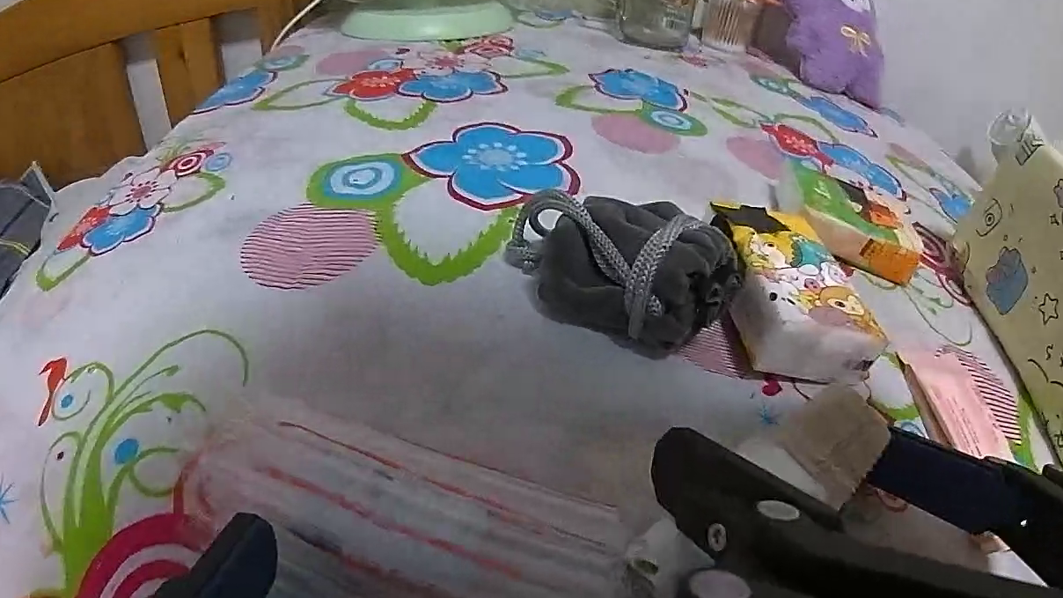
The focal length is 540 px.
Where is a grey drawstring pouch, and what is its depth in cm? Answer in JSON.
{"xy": [651, 276], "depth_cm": 15.1}
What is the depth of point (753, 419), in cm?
15.5
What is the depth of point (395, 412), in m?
0.150
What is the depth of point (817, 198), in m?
0.213
